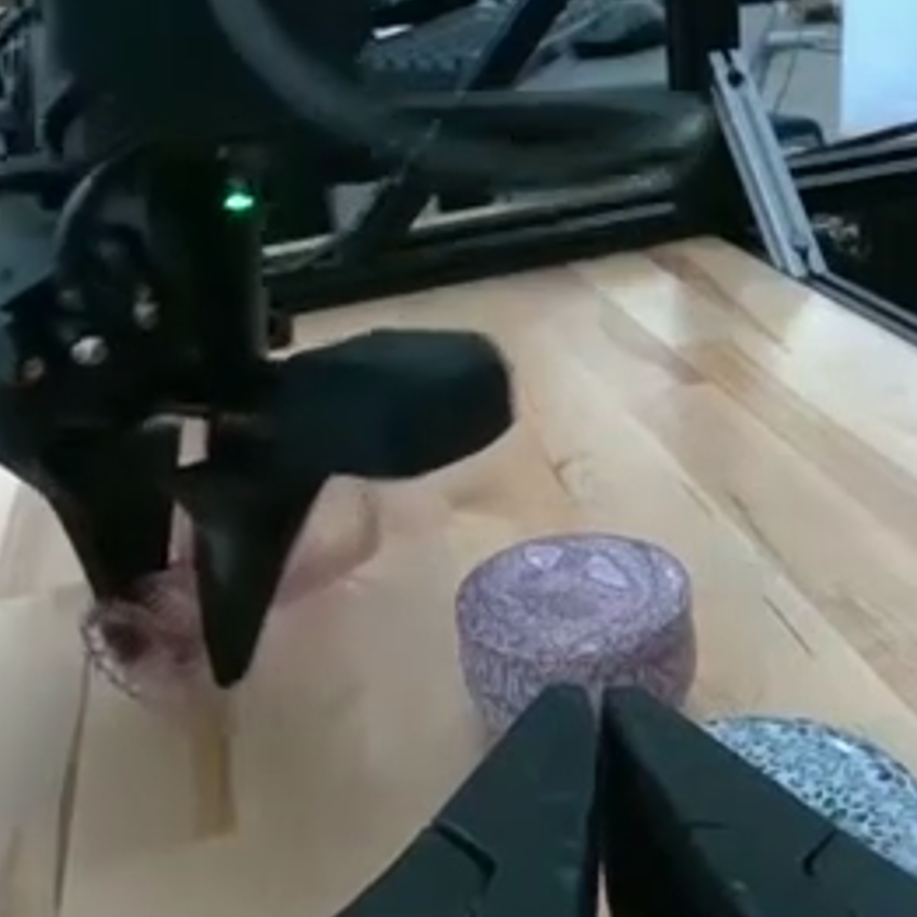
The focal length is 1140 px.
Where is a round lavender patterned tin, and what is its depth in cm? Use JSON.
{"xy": [572, 610], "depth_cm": 28.6}
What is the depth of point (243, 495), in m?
0.295
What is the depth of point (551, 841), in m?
0.072
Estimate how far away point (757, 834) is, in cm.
7.4
